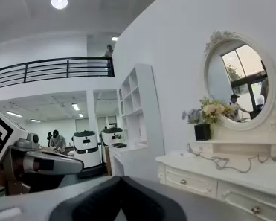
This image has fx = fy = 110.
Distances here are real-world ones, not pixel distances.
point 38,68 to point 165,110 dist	431cm
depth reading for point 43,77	294cm
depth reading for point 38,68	291cm
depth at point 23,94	250cm
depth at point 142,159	139cm
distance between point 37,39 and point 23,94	243cm
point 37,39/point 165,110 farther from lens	point 37,39
